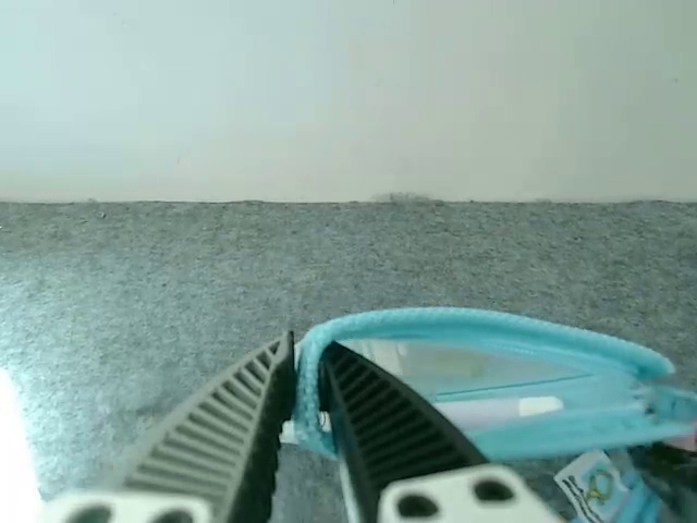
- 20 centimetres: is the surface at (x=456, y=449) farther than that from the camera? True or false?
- False.
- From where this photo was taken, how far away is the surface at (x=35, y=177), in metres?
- Roughly 0.576 metres.
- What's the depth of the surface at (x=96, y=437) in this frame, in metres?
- Roughly 0.343 metres.
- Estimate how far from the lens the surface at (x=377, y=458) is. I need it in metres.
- Roughly 0.084 metres.
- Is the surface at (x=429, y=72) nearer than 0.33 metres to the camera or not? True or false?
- False.
